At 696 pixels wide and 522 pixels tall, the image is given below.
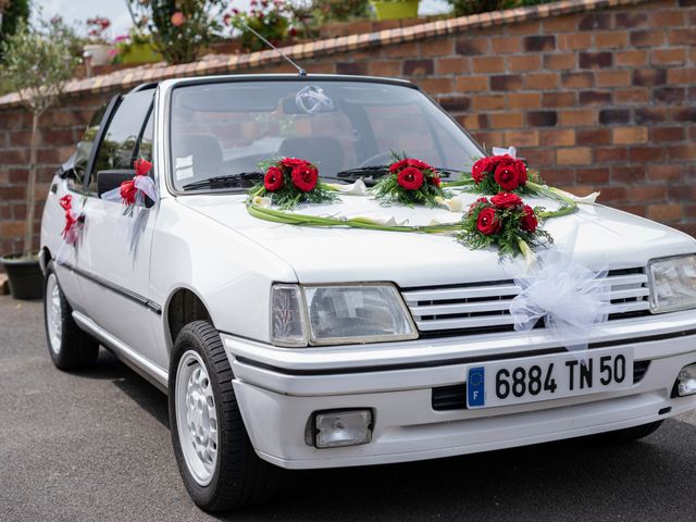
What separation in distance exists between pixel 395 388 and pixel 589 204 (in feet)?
5.51

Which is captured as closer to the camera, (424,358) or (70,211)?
(424,358)

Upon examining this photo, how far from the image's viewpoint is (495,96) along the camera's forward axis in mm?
9500

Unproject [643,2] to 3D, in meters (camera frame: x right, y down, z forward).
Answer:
(2.80, -2.45, 9.48)

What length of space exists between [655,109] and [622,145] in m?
0.46

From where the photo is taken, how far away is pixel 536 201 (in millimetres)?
4168

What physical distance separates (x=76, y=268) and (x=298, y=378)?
2.62m

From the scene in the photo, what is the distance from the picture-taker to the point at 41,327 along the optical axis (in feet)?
24.8

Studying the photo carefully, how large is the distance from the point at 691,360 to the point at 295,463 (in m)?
1.47

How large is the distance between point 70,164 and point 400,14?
22.0 ft

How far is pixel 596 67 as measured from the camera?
374 inches

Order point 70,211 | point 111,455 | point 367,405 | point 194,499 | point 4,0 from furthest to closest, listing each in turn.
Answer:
point 4,0
point 70,211
point 111,455
point 194,499
point 367,405

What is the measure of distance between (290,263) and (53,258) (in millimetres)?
3158

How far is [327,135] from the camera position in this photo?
182 inches

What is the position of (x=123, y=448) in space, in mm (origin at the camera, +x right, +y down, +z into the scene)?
(-1002, 837, 4465)

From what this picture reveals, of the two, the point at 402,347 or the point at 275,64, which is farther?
the point at 275,64

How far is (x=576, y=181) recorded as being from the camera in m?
9.53

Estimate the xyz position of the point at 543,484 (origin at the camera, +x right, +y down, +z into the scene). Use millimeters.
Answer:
(750, 859, 3848)

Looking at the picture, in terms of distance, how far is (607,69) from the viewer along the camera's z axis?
950 cm

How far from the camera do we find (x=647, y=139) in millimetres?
9547

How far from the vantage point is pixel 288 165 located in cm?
399

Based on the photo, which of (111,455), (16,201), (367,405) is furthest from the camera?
(16,201)

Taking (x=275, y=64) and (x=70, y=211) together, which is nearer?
(x=70, y=211)
